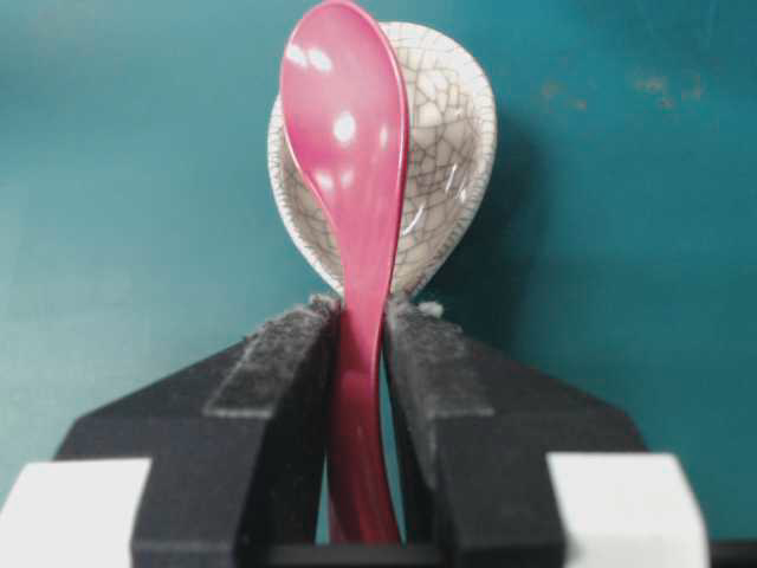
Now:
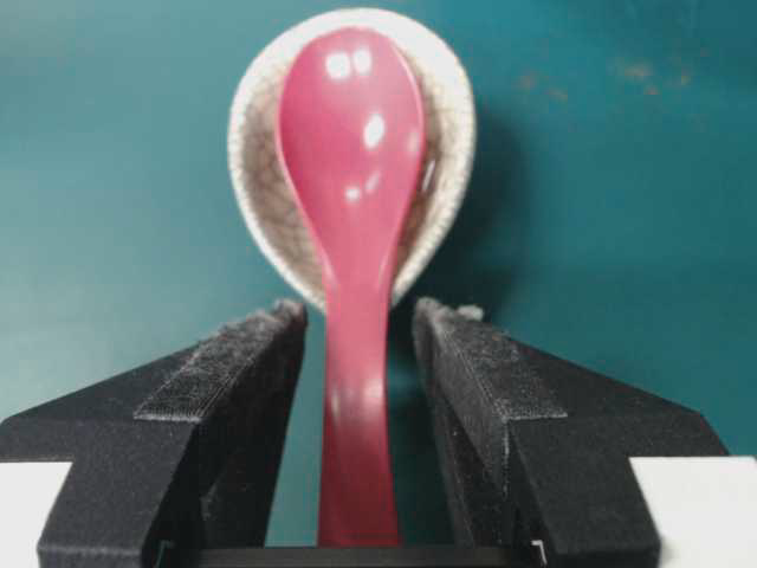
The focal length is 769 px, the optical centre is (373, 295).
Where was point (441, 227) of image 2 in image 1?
[460, 226]
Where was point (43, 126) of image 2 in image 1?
[97, 123]
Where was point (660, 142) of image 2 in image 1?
[673, 151]
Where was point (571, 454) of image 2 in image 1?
on the gripper
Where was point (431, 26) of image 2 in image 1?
[459, 36]
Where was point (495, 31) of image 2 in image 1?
[520, 42]
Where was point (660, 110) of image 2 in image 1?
[674, 120]
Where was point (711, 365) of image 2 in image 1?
[710, 361]
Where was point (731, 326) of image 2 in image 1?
[731, 325]
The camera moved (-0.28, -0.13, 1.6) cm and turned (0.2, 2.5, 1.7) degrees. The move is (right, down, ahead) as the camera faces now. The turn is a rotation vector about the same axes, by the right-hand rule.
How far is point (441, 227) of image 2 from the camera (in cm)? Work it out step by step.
Same point in image 1: (460, 226)
Lens distortion: small
With the camera's turn undone = (460, 226) rotated by (-0.2, -2.5, -1.7) degrees = (424, 227)
Shift in x = 424 − 441 = -17 px
Pixels from centre = 424 − 373 = 51 px
Depth = (focal length × move right − pixels from centre × move ahead) / shift = (769 × (-0.28) − 51 × 1.6) / (-17) = (-215.32 − 81.6) / (-17) = -296.92 / (-17) = 17.5 cm
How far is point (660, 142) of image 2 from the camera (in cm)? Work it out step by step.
Same point in image 1: (673, 151)
Lens distortion: small
With the camera's turn undone = (673, 151) rotated by (-0.2, -2.5, -1.7) degrees = (631, 148)
Shift in x = 631 − 660 = -29 px
Pixels from centre = 631 − 373 = 258 px
Depth = (focal length × move right − pixels from centre × move ahead) / shift = (769 × (-0.28) − 258 × 1.6) / (-29) = (-215.32 − 412.8) / (-29) = -628.12 / (-29) = 21.7 cm
